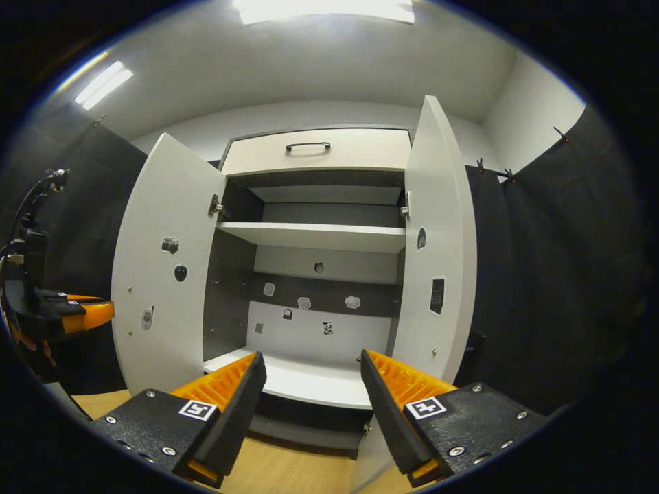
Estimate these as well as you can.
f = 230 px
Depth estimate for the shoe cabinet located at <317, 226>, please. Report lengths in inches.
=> about 18.7 in
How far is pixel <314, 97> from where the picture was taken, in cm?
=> about 209.0 cm
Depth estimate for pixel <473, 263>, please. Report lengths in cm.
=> about 15.4 cm
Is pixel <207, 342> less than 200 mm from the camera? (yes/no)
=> no
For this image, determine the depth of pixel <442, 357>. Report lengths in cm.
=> about 15.5 cm
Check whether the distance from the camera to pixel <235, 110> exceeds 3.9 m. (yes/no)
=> no
